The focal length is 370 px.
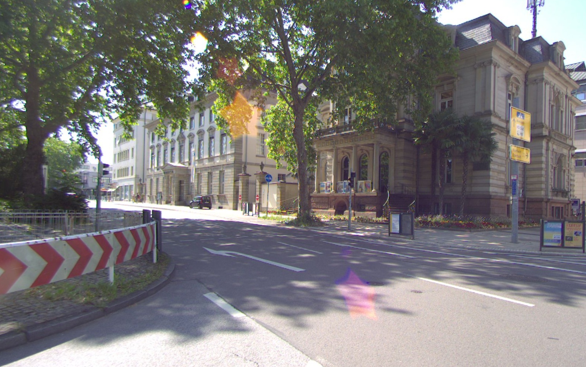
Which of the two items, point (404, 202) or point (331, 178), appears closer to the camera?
point (404, 202)

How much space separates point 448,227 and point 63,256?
18.6 metres

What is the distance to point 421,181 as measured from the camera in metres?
28.3

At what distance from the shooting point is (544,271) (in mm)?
7655

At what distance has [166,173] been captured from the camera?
5727cm

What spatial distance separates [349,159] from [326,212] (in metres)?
5.36

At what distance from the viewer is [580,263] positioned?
906cm

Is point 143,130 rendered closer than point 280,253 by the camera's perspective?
No

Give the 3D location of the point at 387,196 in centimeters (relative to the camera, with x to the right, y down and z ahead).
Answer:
(684, 93, 2636)

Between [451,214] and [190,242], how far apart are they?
1680 cm

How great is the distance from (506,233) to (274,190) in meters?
23.6

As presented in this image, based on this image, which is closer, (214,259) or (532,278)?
(532,278)

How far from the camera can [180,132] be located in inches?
2229

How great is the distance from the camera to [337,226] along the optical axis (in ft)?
67.9

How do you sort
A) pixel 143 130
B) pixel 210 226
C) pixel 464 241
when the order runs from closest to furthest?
1. pixel 464 241
2. pixel 210 226
3. pixel 143 130

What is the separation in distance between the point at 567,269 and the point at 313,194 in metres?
24.1

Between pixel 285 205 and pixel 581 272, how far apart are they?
97.1 feet

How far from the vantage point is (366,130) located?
27.5m

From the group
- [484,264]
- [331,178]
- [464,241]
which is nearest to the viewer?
[484,264]

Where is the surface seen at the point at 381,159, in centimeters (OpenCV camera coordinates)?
(717, -184, 2954)

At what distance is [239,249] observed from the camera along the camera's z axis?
10794 millimetres

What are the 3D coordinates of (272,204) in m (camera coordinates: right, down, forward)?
(-2.10, 2.05, 37.61)

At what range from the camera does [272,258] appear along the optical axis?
365 inches
